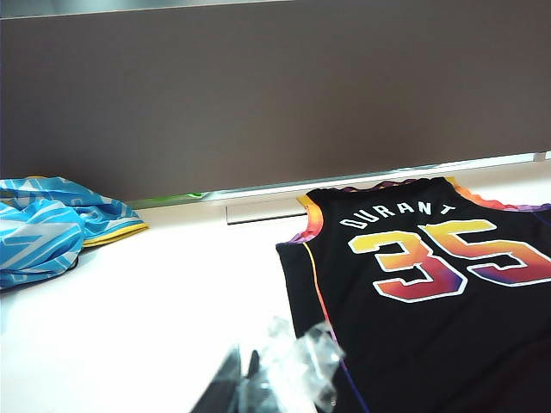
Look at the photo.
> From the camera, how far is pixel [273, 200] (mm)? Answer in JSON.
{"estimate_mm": 754}
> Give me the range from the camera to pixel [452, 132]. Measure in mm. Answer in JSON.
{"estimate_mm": 790}
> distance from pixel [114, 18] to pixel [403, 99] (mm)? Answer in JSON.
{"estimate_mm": 519}
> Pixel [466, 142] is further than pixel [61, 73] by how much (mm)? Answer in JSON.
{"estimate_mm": 158}
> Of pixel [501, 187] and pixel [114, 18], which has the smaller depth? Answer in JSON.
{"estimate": "pixel [114, 18]"}
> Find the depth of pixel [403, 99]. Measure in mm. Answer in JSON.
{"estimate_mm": 745}
